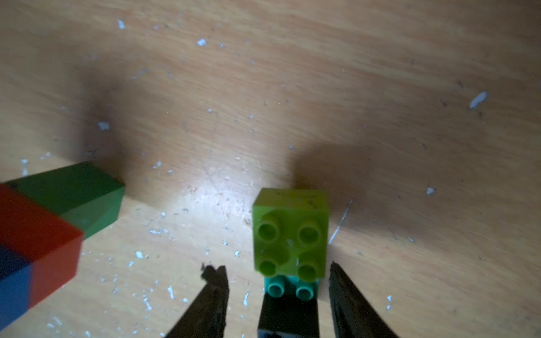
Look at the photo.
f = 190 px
Hey, is the teal bar @ (290,290) at most 0.36 inches away from the gripper's fingertips if you measure in a straight line?
No.
To reach the lime brick @ (290,231), which vertical direction in the picture must the teal bar @ (290,290) travel?
Up.
Does the lime brick @ (290,231) need to move down or up in the image so that it reaches the black brick @ (288,316)?
Down.
